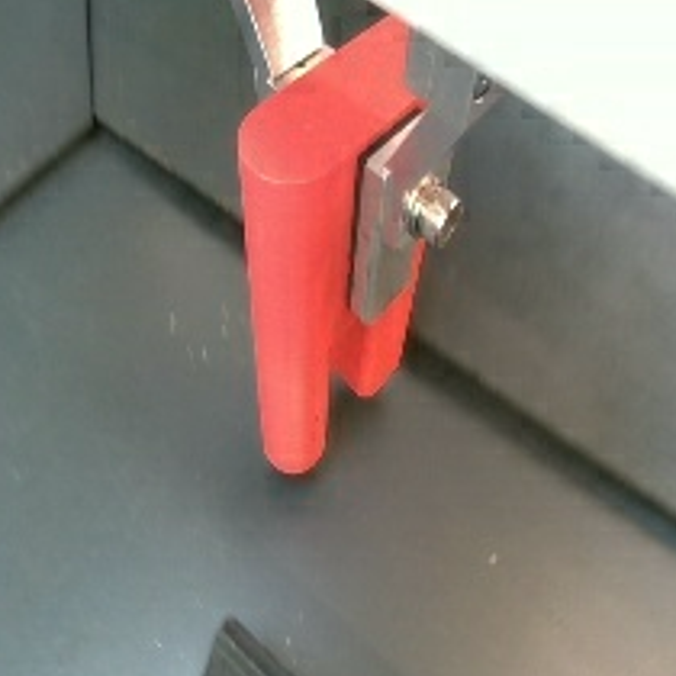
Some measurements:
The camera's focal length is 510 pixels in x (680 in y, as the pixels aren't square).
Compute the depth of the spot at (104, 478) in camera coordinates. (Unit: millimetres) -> 191 millimetres.
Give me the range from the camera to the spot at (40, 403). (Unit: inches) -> 8.0 inches.
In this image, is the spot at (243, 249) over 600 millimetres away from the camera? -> No.
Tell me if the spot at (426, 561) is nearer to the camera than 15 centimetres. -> No.
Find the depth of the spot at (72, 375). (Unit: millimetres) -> 212 millimetres.
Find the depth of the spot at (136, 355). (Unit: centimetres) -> 21.9 centimetres.
